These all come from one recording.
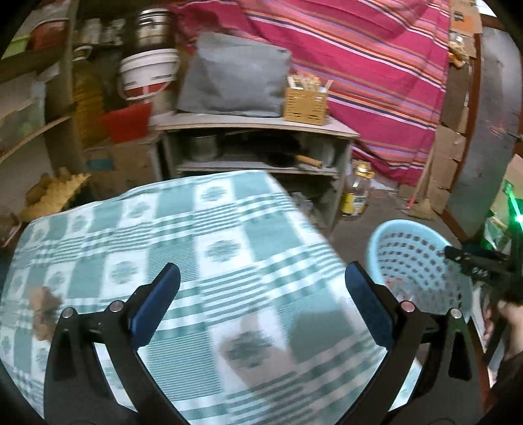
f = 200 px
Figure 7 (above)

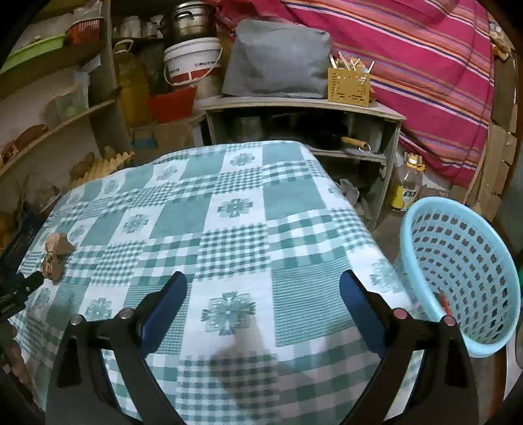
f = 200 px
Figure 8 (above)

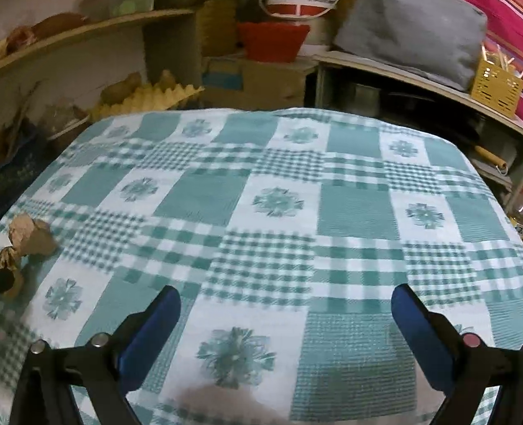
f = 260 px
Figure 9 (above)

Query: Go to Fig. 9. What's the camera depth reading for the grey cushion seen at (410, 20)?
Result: 50.0 centimetres
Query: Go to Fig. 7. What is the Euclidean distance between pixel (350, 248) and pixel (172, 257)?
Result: 92.6 centimetres
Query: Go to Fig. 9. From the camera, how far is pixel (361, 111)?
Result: 76.2 centimetres
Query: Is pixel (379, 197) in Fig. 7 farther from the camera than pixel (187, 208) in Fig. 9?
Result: yes
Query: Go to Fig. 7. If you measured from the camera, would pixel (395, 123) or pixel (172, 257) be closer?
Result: pixel (172, 257)
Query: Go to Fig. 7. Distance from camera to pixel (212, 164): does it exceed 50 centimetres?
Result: yes
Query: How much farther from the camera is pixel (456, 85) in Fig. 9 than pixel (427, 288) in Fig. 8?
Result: 40.8 centimetres
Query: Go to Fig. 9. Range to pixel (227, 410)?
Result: 11.9 centimetres
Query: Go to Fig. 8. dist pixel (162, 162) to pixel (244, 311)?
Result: 37.6 centimetres
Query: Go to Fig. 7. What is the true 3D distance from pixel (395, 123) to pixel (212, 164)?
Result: 112.4 centimetres
